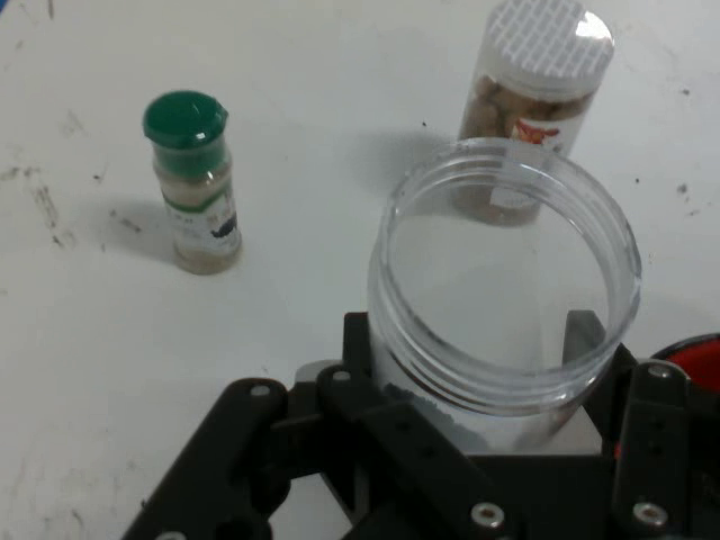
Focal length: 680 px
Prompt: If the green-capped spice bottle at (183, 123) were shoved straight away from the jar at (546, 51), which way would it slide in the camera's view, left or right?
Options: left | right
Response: left

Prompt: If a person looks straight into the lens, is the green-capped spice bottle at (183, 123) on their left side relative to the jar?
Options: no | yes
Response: no

